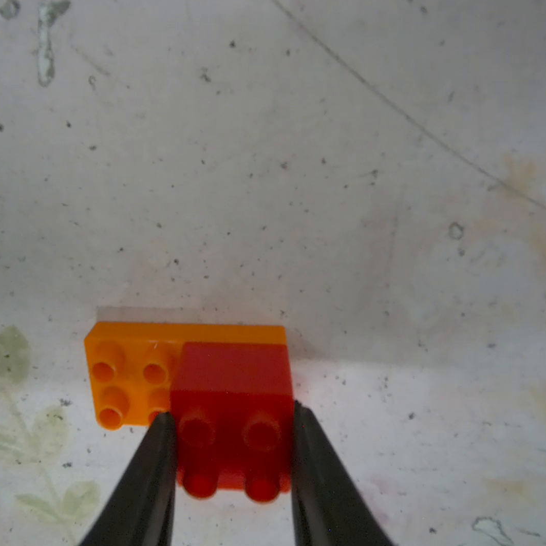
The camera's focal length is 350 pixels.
1. If the column index for the red brick seen at (230, 380) were accidentally copied from the long orange brick seen at (129, 374), would it be too small or too large, with columns numbered left to right?
Too small
2. Turning the camera which way, right or left, would fail to move the long orange brick seen at (129, 374) toward the centre of the frame?
Right
